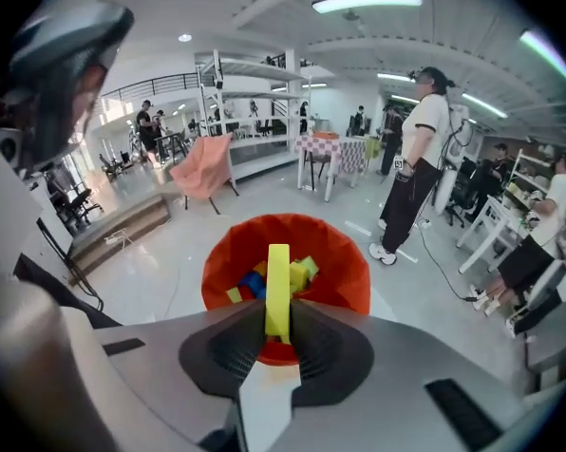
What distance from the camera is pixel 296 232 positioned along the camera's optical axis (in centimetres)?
21.9

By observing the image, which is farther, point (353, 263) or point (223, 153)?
point (223, 153)

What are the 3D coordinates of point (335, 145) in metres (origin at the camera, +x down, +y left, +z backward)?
(-0.831, -0.544, -1.321)

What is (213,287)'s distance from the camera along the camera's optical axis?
143 mm

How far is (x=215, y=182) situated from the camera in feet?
4.912

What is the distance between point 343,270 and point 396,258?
1.318 m

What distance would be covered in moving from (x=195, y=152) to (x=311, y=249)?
2.073m

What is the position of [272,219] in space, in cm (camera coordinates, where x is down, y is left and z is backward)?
(-0.9, 1.6, -21.0)

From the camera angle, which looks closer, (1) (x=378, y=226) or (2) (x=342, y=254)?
(2) (x=342, y=254)

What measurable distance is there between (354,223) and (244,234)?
152.7 centimetres

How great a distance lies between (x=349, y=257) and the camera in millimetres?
166

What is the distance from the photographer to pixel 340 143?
51.08 inches

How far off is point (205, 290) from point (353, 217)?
167.5 cm

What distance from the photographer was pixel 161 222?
4.895 ft

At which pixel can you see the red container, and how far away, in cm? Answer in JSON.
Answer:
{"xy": [346, 268], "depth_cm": 17.0}

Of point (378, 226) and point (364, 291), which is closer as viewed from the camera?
point (364, 291)

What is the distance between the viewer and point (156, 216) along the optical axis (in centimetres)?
146.7

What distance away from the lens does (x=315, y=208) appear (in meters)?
1.694
